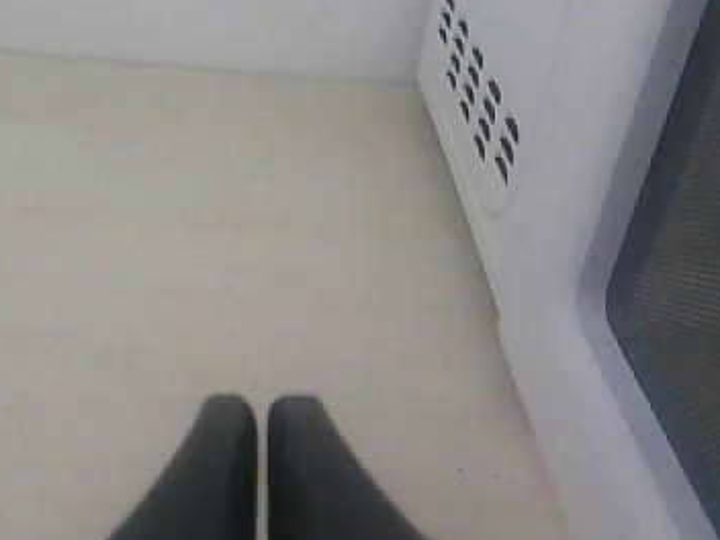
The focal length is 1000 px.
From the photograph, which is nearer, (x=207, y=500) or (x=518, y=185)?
(x=207, y=500)

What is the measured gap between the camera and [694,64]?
0.314 metres

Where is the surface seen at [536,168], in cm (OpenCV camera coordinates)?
(7.4, -4.3, 43.4)

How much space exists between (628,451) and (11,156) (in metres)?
0.380

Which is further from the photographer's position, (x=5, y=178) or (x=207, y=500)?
(x=5, y=178)

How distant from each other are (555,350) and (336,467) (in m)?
0.313

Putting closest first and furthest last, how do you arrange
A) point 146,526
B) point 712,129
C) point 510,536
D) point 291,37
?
point 146,526
point 712,129
point 510,536
point 291,37

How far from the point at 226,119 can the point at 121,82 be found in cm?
8.3

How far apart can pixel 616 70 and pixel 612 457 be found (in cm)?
13.2

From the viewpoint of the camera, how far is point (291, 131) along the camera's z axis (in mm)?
624

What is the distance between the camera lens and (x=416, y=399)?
1.414 feet

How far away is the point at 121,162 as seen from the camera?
1.851 feet

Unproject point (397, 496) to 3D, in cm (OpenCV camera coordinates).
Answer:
(1.4, 8.5, 38.4)

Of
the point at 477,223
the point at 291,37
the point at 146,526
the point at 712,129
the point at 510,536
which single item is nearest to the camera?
the point at 146,526

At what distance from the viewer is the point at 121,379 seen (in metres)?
0.415

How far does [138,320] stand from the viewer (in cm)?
44.8

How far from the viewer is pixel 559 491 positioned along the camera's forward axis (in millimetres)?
399

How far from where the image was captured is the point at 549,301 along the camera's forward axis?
0.412 meters

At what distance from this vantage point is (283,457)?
98 mm

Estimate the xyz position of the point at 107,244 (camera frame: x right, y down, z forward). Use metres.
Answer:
(-0.126, -0.013, 0.495)

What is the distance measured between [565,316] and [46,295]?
230 mm

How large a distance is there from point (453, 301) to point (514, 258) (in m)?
0.049

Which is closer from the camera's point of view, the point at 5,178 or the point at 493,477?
the point at 493,477
